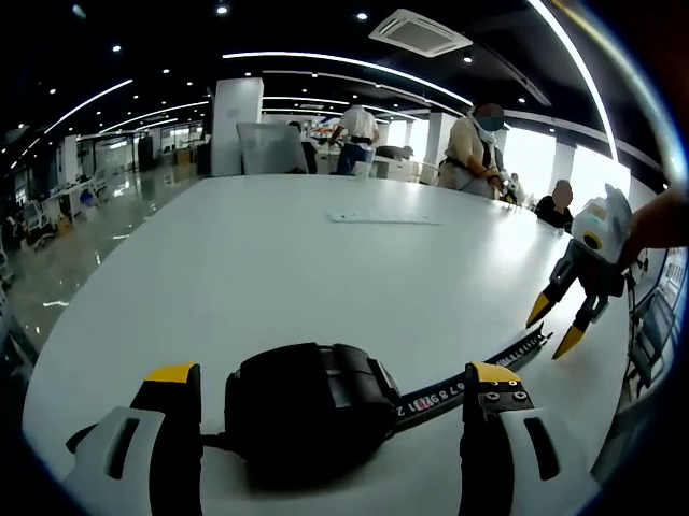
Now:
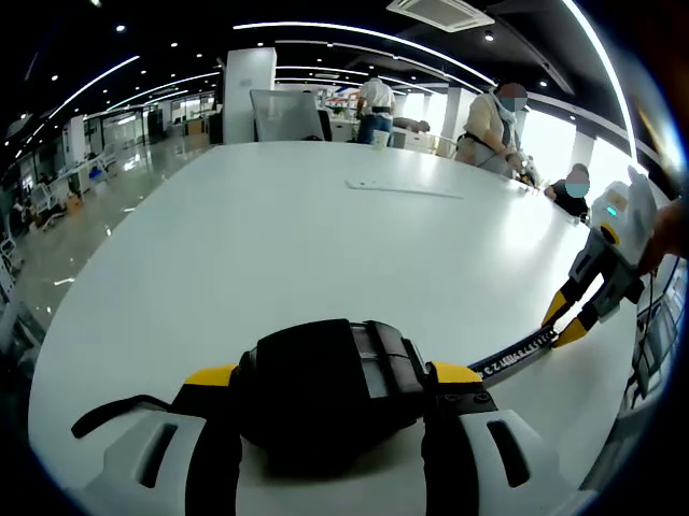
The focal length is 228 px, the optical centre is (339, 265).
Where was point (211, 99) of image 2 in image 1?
[200, 128]
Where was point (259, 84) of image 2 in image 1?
[247, 115]
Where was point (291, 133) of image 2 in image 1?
[276, 166]
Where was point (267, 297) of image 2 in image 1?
[253, 327]
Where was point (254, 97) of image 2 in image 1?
[241, 129]
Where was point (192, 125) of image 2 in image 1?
[181, 154]
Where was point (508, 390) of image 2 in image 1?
hidden
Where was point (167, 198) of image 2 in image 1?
[156, 229]
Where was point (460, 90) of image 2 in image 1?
[441, 115]
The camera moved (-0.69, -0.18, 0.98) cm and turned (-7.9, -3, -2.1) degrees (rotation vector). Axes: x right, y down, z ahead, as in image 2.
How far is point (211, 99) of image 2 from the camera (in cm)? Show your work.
In image 1: (200, 128)
Lens distortion: too large to triangulate
Depth ≈ 313.3 cm
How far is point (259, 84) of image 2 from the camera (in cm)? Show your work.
In image 1: (247, 115)
Lens distortion: too large to triangulate
Depth ≈ 262.7 cm
